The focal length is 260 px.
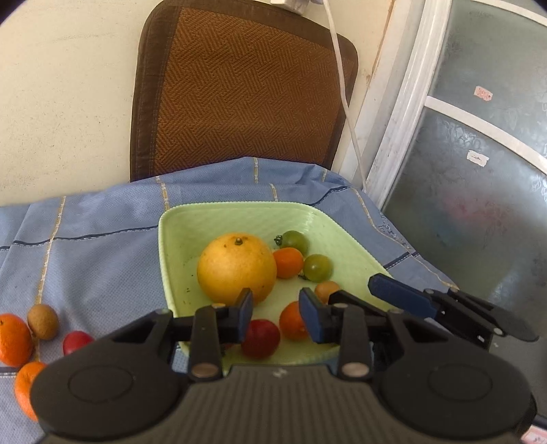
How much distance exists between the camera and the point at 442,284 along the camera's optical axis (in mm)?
308

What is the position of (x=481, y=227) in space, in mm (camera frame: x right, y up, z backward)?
(349, 12, -339)

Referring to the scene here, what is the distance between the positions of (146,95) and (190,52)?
0.079 meters

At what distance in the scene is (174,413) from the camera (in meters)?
0.042

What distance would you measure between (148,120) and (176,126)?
41mm

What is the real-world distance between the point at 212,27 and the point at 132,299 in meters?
0.320

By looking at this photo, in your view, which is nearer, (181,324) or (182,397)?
(182,397)

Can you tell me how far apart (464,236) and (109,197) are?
56.5cm

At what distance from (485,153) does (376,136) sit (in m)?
0.239

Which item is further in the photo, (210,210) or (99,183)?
(99,183)

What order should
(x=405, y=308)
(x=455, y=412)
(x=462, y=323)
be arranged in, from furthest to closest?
(x=405, y=308) → (x=462, y=323) → (x=455, y=412)

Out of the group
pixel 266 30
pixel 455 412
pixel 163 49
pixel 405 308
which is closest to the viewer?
pixel 455 412

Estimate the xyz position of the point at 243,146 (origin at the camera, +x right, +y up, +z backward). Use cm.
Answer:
(-5.7, 13.9, -38.1)

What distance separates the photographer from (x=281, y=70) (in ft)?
1.069

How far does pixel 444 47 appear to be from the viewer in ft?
1.000

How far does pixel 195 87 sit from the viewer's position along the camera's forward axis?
28.2cm

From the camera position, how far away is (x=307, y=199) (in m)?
0.403

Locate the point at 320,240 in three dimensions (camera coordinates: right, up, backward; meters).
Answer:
(0.044, -0.006, -0.271)

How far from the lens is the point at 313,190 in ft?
1.406

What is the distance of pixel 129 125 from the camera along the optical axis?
0.917ft

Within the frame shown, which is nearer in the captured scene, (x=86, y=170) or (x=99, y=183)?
(x=86, y=170)

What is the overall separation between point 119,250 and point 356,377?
24.7 centimetres

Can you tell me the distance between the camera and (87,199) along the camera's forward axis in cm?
27.4
